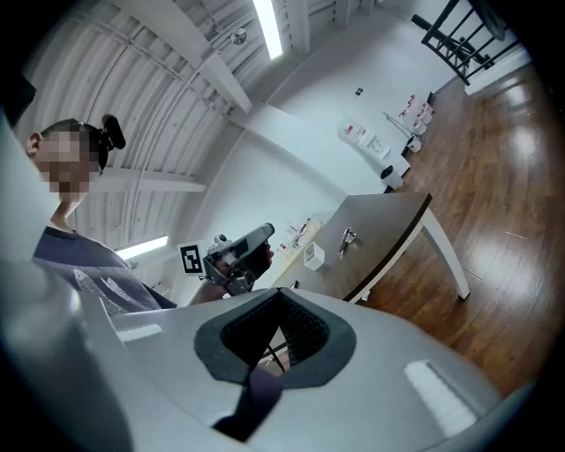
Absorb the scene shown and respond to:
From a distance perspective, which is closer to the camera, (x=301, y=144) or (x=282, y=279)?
(x=282, y=279)

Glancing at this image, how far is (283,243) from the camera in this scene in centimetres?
230.7

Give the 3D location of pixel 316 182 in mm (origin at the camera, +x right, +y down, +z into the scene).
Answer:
(585, -676, 2061)

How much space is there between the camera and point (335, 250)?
628mm

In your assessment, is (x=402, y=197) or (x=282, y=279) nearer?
(x=402, y=197)

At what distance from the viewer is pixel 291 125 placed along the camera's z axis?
5.692 feet

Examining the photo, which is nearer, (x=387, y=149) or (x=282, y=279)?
(x=282, y=279)

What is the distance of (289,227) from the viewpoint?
2255 mm

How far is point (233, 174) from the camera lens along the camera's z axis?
222.8 cm

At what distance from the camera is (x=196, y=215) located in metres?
2.42

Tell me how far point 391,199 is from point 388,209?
60 millimetres

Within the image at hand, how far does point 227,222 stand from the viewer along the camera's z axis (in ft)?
7.90

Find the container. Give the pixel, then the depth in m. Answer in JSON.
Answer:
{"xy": [313, 257], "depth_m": 0.693}

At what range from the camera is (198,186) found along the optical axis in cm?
206.6

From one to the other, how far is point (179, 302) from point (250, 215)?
3583 mm

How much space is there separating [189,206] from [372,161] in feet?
11.39

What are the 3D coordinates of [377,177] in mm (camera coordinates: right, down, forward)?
(1464, -697, 1693)

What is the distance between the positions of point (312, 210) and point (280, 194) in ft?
1.93
